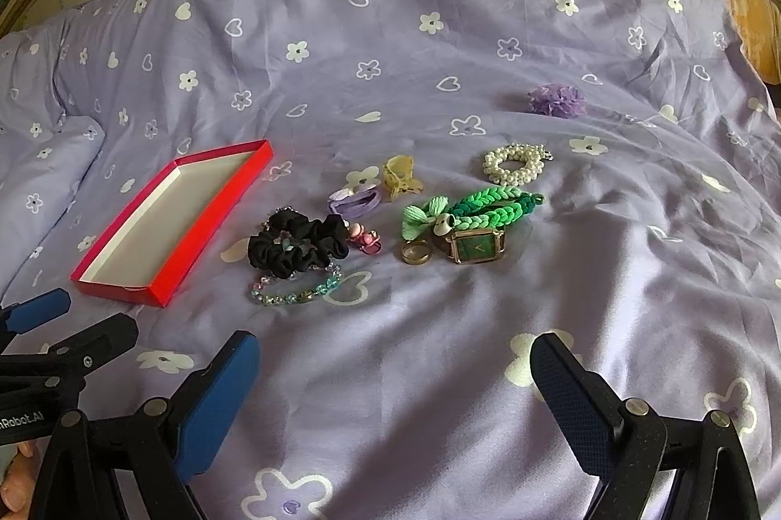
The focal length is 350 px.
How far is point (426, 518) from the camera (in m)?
0.10
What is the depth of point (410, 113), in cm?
44.8
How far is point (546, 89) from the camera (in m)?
0.39
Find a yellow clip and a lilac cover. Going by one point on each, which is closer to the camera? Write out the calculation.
Yellow clip: at (399, 167), depth ~ 30.5 cm
Lilac cover: at (396, 443), depth ~ 13.9 cm
Depths: 13.9 < 30.5
Answer: lilac cover
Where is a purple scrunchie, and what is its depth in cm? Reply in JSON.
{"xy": [561, 101], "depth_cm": 37.1}
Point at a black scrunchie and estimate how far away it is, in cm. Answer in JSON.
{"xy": [327, 238], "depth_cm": 25.3}
